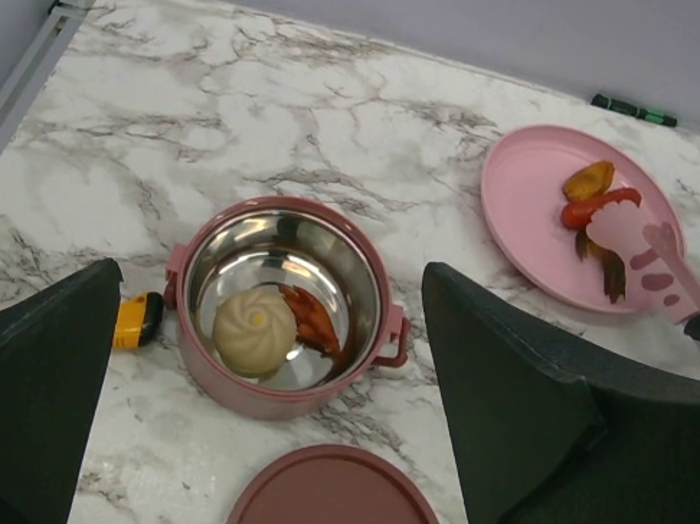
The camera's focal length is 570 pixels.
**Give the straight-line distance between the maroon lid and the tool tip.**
28.4 cm

